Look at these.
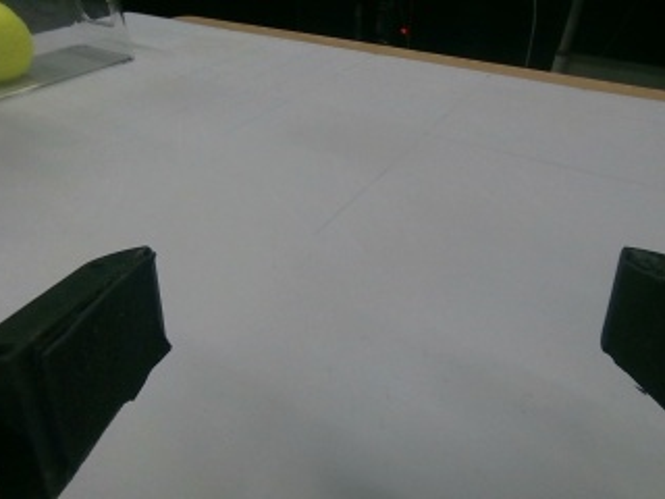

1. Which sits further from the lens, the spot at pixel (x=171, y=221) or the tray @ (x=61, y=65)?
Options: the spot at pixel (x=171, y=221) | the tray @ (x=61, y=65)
the tray @ (x=61, y=65)
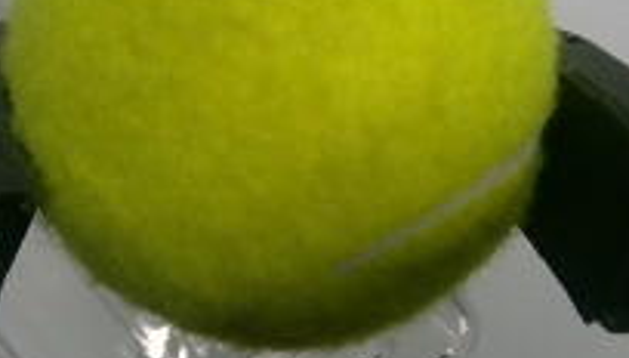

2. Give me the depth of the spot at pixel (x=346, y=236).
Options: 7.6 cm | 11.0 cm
7.6 cm
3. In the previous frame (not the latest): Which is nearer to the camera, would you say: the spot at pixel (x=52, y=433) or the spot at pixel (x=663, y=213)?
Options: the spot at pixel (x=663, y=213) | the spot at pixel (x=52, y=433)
the spot at pixel (x=52, y=433)
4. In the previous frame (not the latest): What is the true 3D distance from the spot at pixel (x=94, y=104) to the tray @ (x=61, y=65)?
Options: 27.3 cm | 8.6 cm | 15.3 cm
8.6 cm
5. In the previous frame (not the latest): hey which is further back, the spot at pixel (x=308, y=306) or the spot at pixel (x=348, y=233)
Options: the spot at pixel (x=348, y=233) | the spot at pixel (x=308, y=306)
the spot at pixel (x=348, y=233)
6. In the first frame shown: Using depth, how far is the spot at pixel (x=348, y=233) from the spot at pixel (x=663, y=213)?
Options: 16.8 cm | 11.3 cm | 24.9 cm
16.8 cm
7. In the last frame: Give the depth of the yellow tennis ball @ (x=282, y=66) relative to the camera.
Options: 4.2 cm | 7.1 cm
7.1 cm
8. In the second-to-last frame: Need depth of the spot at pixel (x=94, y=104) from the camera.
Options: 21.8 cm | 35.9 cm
35.9 cm
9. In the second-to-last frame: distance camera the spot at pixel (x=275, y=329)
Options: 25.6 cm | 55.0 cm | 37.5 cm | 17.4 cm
17.4 cm
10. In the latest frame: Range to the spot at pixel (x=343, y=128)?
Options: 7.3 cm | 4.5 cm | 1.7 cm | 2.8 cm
7.3 cm
